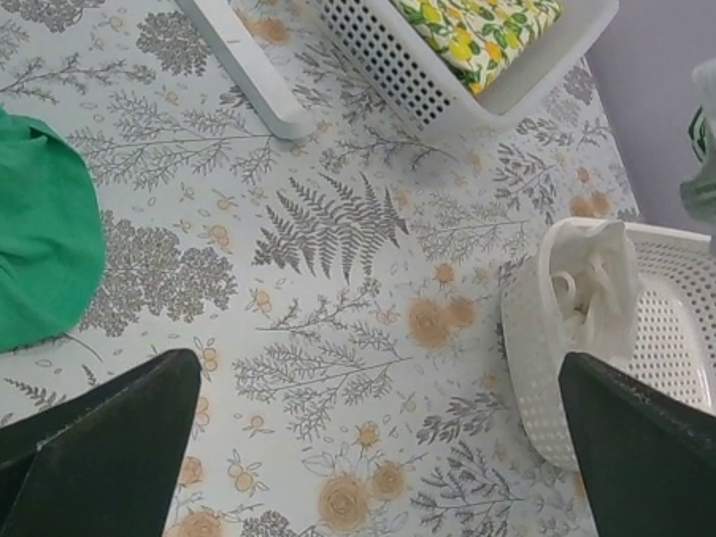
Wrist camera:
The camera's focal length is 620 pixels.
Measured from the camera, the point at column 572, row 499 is 22.0 inches away.
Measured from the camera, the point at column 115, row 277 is 17.0 inches away.
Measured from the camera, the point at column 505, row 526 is 20.2 inches away.
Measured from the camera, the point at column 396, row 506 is 18.6 inches away.
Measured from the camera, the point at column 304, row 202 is 20.8 inches away.
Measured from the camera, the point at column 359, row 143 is 22.9 inches away.
